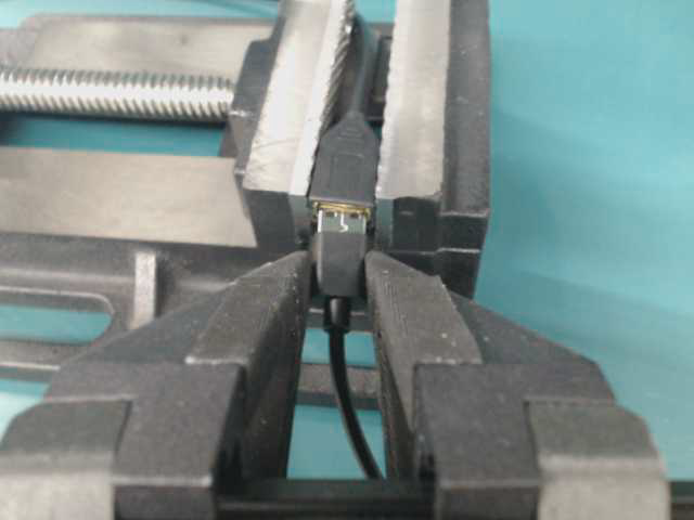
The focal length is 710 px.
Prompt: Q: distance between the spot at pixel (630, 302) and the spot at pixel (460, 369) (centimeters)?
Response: ~15.3 cm

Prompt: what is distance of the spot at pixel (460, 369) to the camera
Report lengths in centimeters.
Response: Maybe 9.0 cm.

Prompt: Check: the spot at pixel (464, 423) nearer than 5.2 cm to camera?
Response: nope

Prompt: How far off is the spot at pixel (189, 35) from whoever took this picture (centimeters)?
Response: Somewhere near 27.1 cm.

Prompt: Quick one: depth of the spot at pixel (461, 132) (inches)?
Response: Depth: 7.7 in.

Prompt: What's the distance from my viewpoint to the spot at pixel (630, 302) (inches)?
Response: Around 8.7 in.

